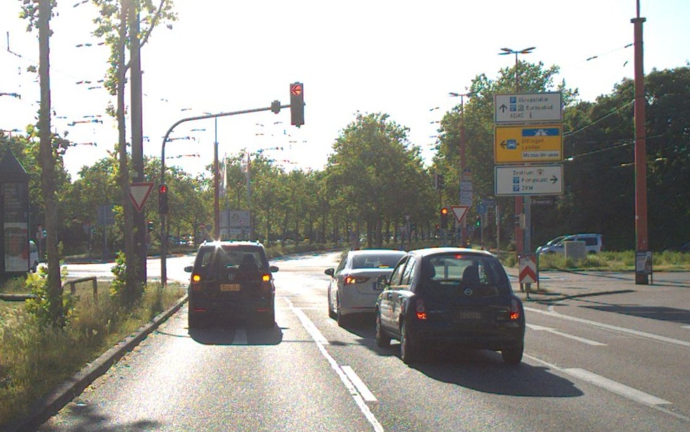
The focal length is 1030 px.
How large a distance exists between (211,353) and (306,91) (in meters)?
14.9

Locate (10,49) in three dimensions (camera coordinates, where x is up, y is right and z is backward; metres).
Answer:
(4.20, -8.82, -26.72)

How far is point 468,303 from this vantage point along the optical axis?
14.0 metres

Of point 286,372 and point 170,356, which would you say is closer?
point 286,372

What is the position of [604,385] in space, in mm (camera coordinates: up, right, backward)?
(-1844, 2953, -12035)

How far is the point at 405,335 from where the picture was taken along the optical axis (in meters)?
14.5

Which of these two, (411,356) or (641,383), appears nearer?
(641,383)

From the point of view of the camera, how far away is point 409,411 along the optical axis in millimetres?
9726

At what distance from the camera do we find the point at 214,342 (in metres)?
16.6

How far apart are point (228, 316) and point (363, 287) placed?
8.79 ft

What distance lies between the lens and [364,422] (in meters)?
9.18

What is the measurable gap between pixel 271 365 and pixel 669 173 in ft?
234

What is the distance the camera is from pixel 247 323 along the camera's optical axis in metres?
20.8

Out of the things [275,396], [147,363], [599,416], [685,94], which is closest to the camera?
[599,416]

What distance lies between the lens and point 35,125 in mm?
15198

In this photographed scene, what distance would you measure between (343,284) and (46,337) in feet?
30.2

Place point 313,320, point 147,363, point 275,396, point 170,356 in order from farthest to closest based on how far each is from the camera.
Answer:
point 313,320 > point 170,356 > point 147,363 > point 275,396

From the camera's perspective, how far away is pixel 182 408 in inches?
383

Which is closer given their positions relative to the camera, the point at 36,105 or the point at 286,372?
the point at 286,372

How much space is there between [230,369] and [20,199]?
99.6ft

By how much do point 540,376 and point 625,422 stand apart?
3255 mm

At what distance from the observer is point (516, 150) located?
34977 mm

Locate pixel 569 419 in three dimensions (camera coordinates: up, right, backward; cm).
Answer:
(-177, 204, -956)
